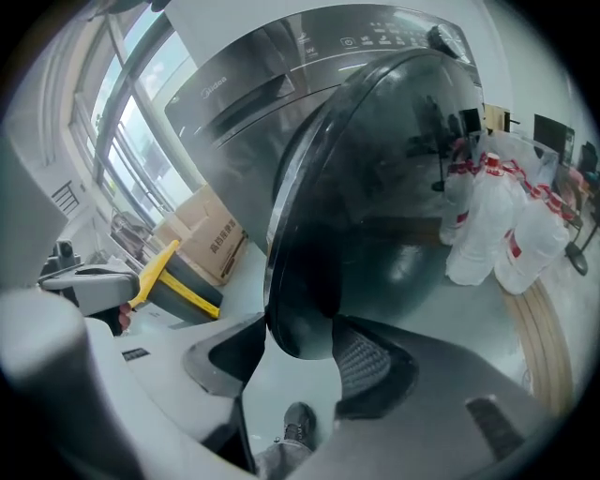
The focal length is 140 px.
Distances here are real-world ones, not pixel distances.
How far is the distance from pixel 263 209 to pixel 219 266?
1022 millimetres

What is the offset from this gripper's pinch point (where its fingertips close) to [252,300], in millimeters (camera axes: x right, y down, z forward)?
(-309, 331, 774)

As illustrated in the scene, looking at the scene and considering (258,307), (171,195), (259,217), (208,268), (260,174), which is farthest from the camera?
(171,195)

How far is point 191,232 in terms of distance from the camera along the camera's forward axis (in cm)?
92.1

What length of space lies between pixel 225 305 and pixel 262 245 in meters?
0.89

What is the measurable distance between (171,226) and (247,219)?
101.6 cm

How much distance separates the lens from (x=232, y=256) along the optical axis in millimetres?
1198

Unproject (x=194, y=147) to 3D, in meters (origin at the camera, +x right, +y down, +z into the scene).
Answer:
(-0.173, -0.156, 0.174)

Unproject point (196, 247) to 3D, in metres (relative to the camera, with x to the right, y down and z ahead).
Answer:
(-0.753, 0.037, 0.896)

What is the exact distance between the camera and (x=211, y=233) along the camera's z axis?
3.397ft

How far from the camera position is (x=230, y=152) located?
184mm

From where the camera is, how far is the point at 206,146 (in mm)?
175

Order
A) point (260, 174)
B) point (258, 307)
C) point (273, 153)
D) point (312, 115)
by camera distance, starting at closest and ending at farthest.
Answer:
point (312, 115) → point (273, 153) → point (260, 174) → point (258, 307)

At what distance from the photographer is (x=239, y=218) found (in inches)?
10.91

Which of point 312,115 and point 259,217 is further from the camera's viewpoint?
point 259,217

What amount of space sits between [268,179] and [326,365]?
696 millimetres

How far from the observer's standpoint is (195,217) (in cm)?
108.2

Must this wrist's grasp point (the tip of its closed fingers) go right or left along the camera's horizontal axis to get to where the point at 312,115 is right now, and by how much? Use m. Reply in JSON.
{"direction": "right", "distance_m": 0.024}

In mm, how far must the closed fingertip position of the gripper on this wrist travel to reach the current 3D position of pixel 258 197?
201

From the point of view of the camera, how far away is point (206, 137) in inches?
6.49

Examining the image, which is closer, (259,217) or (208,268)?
(259,217)

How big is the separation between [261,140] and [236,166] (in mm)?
58

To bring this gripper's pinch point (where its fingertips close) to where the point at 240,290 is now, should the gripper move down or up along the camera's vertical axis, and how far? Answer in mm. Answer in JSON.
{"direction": "down", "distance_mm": 301}

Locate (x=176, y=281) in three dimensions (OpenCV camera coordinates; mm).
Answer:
(-726, 229, 663)

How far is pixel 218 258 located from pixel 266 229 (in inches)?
38.90

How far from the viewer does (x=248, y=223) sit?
11.20 inches

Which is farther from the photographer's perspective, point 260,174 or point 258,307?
point 258,307
